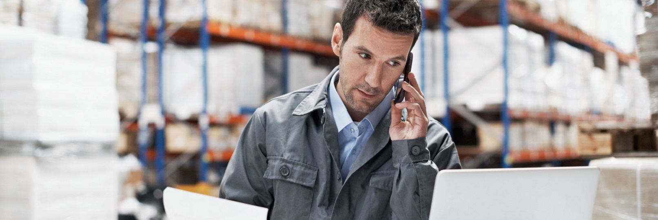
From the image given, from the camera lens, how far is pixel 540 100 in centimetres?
533

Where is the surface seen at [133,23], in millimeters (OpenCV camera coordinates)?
(-2238, -989, 5844)

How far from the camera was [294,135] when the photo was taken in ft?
6.13

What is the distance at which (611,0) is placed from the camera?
24.3 feet

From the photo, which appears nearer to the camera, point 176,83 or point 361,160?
point 361,160

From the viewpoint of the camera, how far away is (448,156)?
1.84 metres

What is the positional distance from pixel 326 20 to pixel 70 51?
352cm

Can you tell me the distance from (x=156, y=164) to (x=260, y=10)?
6.66ft

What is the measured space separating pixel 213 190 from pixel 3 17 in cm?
244

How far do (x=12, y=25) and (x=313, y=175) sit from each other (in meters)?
2.58

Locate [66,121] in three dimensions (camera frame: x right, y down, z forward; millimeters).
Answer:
(-1635, 74, 3182)

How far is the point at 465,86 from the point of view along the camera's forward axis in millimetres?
4816

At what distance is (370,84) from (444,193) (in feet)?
2.17

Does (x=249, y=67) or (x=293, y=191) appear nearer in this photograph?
(x=293, y=191)

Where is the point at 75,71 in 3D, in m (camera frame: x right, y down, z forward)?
(-1.61, -0.24, 3.25)

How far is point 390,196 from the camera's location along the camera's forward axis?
5.91 ft

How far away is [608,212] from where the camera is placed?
2500 millimetres

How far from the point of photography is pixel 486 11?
18.3 feet

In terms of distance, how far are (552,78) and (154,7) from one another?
4472 millimetres

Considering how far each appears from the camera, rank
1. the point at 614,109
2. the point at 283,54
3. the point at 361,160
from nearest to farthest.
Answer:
the point at 361,160 < the point at 283,54 < the point at 614,109

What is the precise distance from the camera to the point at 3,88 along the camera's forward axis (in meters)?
3.05

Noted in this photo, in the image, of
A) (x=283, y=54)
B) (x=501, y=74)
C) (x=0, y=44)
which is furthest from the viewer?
(x=283, y=54)

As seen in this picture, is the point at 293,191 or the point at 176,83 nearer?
the point at 293,191
